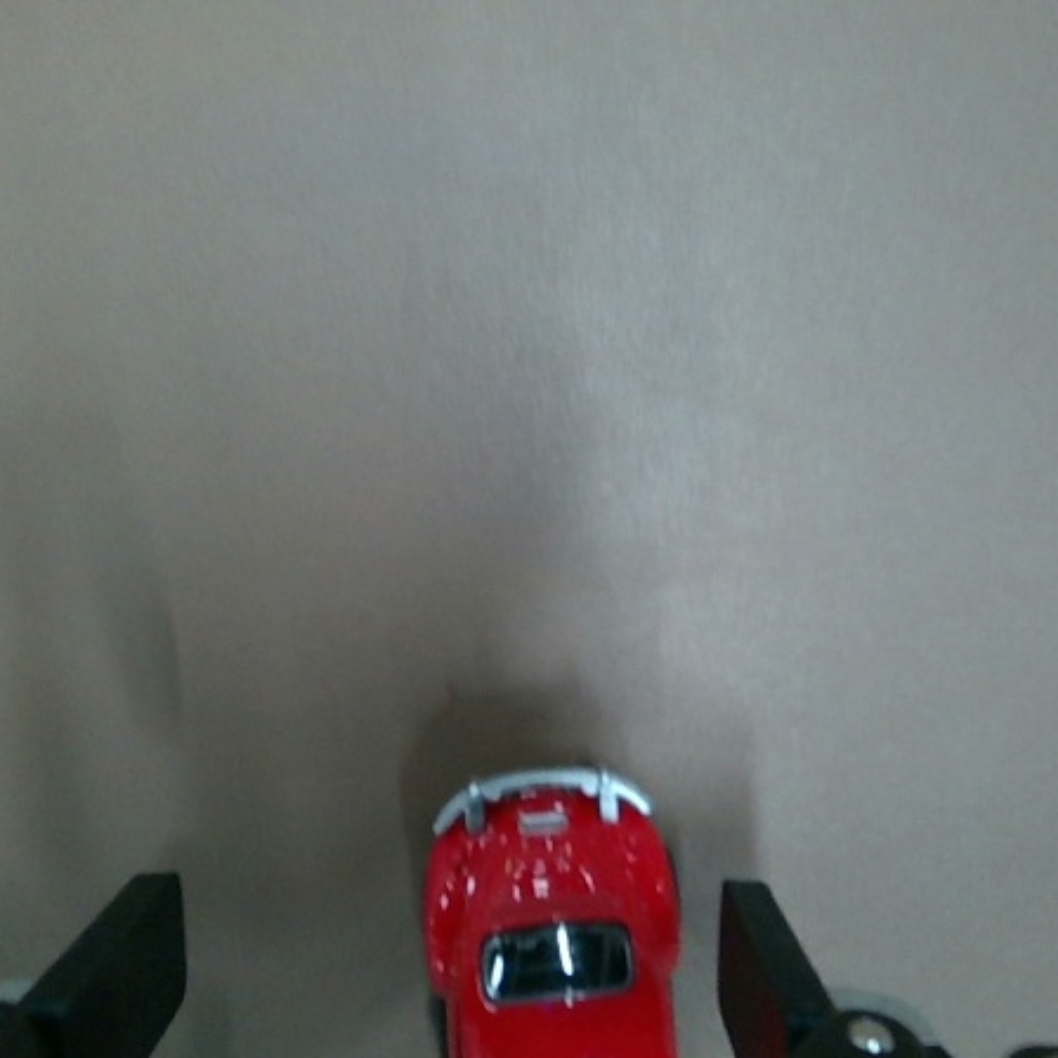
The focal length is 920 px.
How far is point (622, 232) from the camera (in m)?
0.164
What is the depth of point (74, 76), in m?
0.156
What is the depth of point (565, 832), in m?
0.151
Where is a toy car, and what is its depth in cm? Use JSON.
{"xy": [553, 959], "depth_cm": 13.8}
